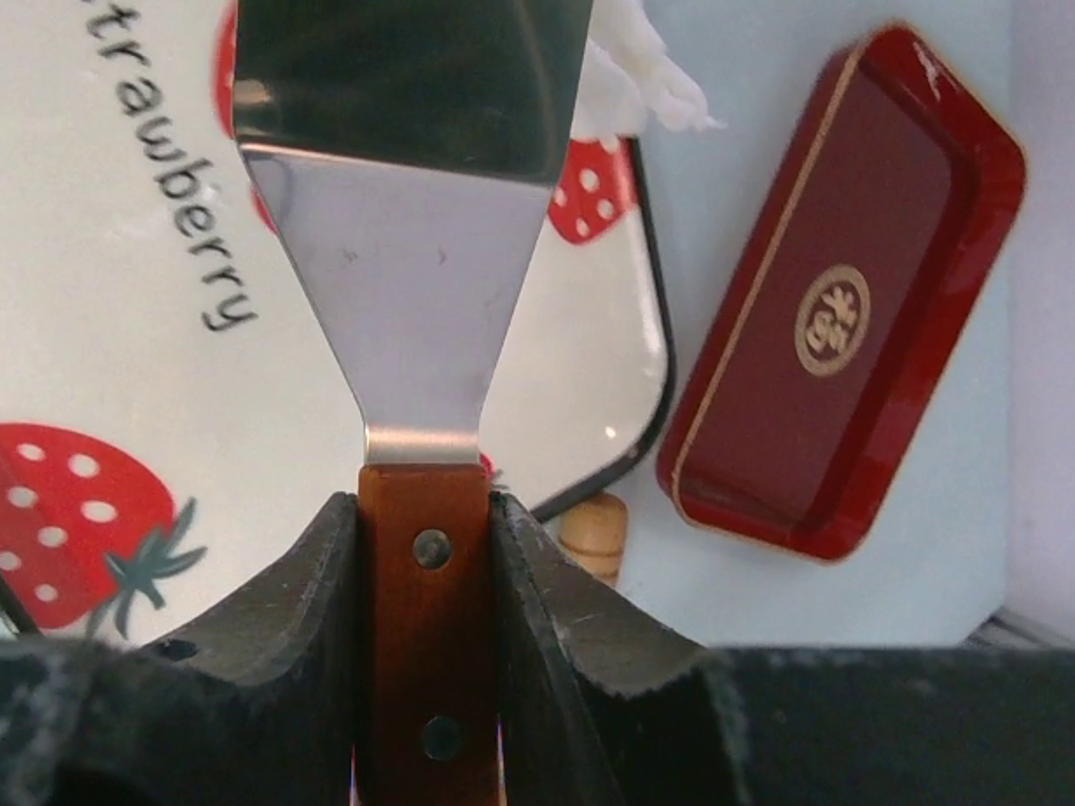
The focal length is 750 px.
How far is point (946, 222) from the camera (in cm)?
40.2
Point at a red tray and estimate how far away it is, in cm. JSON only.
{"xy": [895, 193], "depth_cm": 37.7}
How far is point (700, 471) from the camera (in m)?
0.369
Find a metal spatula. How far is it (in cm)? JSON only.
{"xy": [401, 95], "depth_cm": 11.8}
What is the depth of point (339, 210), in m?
0.120
